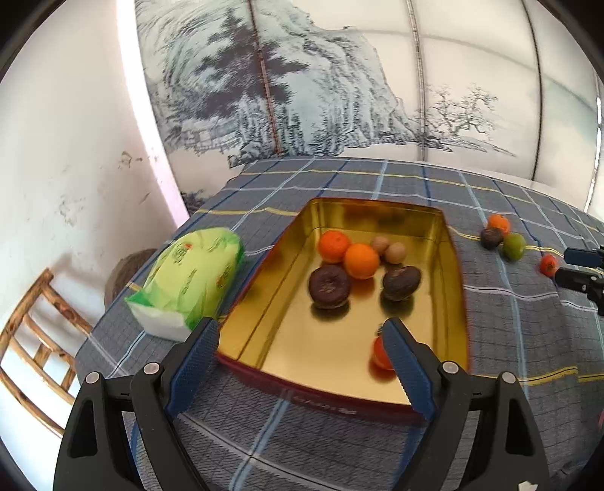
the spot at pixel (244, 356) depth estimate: 19.0 cm.
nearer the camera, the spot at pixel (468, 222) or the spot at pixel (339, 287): The spot at pixel (339, 287).
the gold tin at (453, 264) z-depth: 18.8 cm.
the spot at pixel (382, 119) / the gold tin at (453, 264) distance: 62.5 cm.
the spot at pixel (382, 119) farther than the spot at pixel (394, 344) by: 51.9 cm.
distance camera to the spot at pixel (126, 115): 61.2 cm.
